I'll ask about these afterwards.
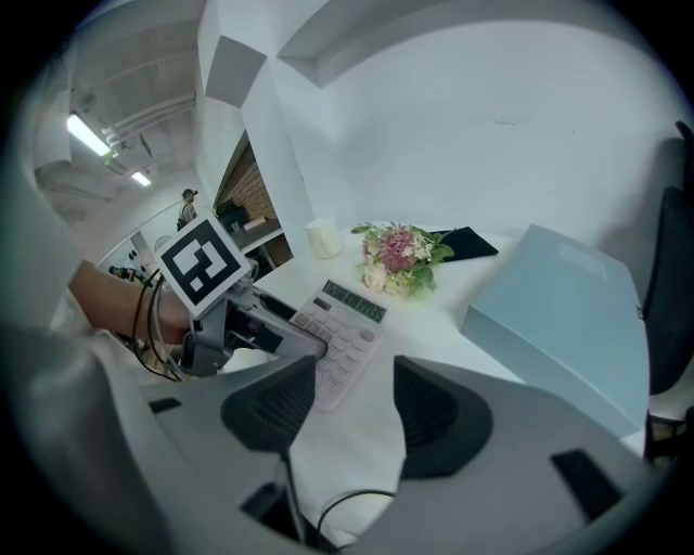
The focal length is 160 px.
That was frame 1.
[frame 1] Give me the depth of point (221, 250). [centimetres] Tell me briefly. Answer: The camera sees point (221, 250) at a depth of 10.9 cm.
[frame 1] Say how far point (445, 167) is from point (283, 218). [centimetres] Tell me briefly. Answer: The real-world distance between point (445, 167) and point (283, 218) is approximately 75.8 cm.
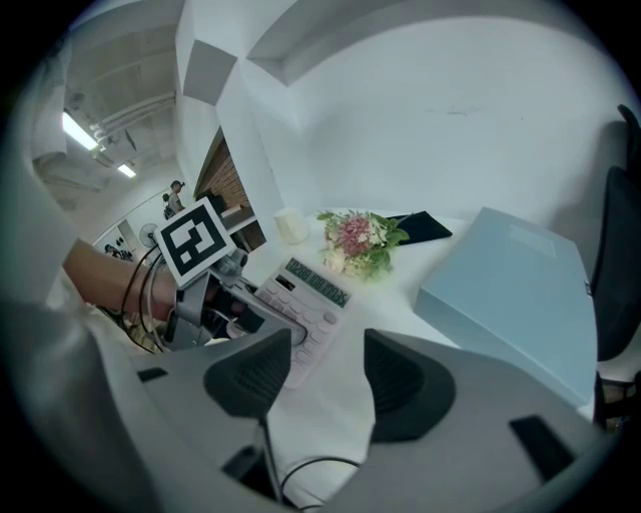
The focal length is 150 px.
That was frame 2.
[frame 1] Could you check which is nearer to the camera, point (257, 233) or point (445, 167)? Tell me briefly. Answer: The nearer to the camera, of point (257, 233) and point (445, 167), is point (445, 167).
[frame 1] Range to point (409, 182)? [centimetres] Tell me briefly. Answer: The depth of point (409, 182) is 48.7 cm.
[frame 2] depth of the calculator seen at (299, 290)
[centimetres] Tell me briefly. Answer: The calculator seen at (299, 290) sits 19.7 cm from the camera.
